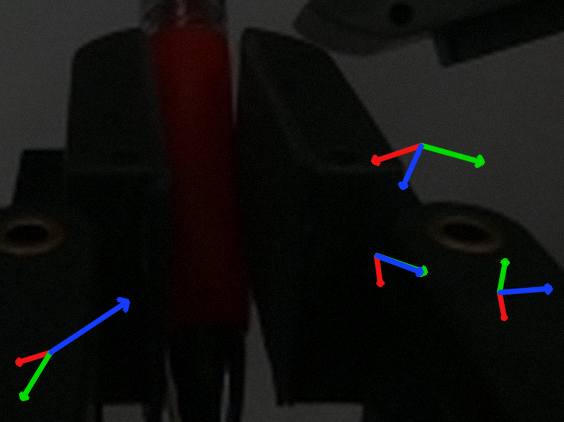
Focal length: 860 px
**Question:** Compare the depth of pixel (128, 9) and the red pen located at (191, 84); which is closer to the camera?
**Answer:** The red pen located at (191, 84).

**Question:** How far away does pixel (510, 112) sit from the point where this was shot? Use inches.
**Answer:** Roughly 13.0 inches.

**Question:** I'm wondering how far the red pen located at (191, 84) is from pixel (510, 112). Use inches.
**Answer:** Roughly 9.8 inches.

